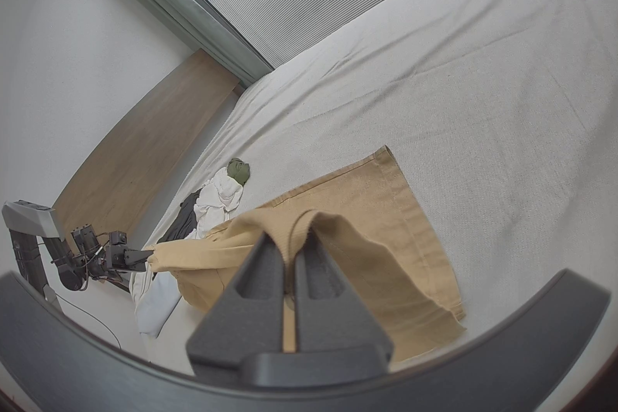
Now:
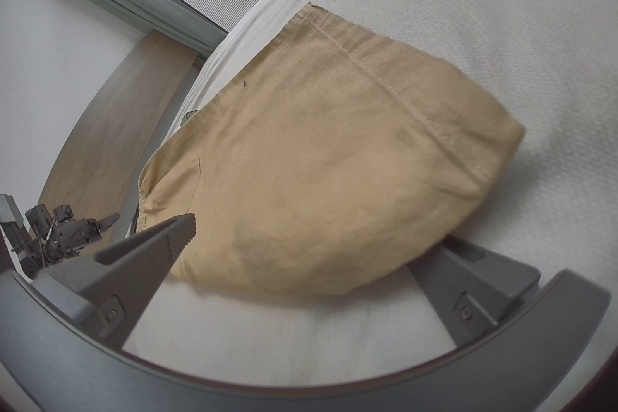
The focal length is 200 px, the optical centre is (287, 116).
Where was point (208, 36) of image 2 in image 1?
[251, 66]
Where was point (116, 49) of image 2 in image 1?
[163, 61]
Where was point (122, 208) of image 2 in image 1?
[143, 217]
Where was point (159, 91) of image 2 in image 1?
[198, 111]
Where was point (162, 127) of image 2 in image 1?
[195, 147]
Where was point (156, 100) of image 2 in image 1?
[194, 120]
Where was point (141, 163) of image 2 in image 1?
[169, 178]
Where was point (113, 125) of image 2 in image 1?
[149, 137]
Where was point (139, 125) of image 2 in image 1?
[174, 141]
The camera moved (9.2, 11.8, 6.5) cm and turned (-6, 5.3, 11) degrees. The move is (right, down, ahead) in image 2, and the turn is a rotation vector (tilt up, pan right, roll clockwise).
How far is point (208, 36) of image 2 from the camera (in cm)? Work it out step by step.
In image 1: (251, 66)
Lens distortion: too large to triangulate
Estimated depth ≈ 123.6 cm
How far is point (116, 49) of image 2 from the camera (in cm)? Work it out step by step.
In image 1: (163, 61)
Lens distortion: too large to triangulate
Estimated depth ≈ 103.4 cm
